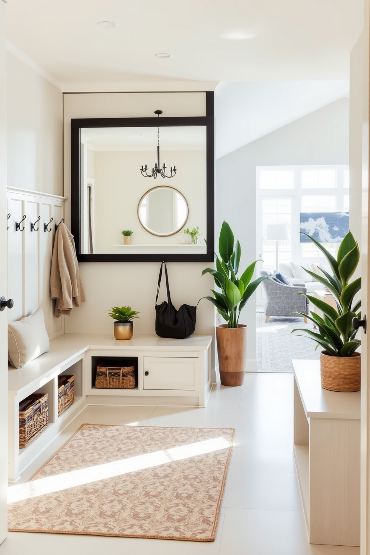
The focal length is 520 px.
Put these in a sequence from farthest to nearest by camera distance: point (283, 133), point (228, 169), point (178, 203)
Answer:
point (283, 133)
point (228, 169)
point (178, 203)

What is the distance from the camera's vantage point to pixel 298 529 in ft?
6.93

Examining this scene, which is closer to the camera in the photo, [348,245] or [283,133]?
[348,245]

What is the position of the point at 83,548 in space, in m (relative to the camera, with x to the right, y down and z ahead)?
(-0.39, 1.03, 1.98)

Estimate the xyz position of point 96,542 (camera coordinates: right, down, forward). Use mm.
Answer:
(-346, 1032, 2023)

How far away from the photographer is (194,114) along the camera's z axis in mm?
4164

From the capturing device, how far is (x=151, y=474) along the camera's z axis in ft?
8.61

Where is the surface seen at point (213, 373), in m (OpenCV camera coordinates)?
(0.23, 0.80, 4.34)

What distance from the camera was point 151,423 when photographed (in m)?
3.41

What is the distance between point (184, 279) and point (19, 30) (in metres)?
2.13

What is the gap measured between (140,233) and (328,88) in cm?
468

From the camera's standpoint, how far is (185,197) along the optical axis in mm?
4191

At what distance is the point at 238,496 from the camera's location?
2.39 meters

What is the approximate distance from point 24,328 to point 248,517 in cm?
173

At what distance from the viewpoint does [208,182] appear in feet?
13.6

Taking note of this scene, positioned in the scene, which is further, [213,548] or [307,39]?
[307,39]

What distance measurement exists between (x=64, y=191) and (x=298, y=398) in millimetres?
2563

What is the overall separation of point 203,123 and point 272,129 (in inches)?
192

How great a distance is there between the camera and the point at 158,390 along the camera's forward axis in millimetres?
3768

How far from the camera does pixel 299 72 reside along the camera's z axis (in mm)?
3939

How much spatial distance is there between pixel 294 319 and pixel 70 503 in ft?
20.9

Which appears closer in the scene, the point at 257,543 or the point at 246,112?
the point at 257,543

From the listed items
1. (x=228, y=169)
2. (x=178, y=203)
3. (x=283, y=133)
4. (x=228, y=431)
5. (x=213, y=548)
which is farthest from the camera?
(x=283, y=133)
